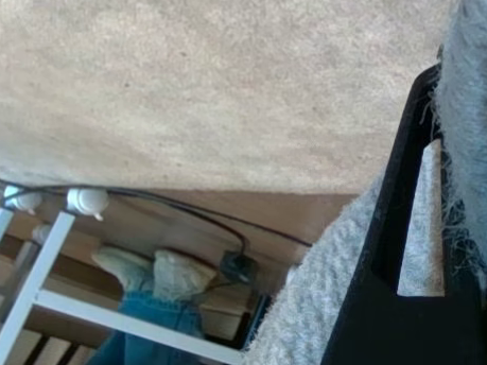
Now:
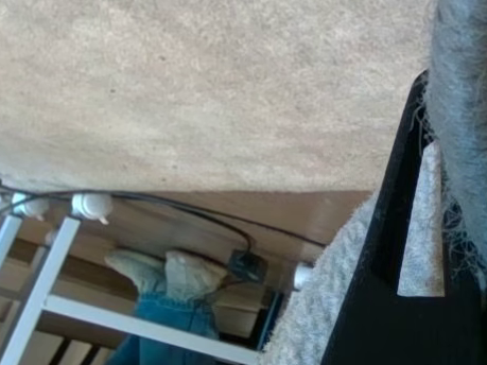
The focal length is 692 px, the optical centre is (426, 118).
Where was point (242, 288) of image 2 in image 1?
[229, 290]
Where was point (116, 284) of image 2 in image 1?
[99, 283]
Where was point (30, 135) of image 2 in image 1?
[32, 127]
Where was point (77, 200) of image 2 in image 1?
[73, 194]
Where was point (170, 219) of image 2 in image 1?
[163, 217]
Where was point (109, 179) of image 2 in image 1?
[108, 175]
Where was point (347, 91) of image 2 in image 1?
[368, 94]
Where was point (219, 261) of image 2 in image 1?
[208, 262]
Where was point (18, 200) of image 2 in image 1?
[10, 193]
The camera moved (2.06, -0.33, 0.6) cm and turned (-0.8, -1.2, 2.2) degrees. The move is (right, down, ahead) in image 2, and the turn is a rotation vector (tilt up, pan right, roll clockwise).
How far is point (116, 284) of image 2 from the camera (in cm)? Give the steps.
Same point in image 1: (99, 283)
Lens distortion: small
Corrected for the turn = (99, 283) rotated by (0.8, 1.2, -2.2) degrees = (124, 283)
Disparity in x = 124 − 116 = 8 px, too small to triangulate
Estimated depth ≈ 165.1 cm
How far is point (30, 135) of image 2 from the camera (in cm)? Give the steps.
Same point in image 1: (32, 127)
Lens distortion: too large to triangulate
Estimated depth ≈ 74.0 cm
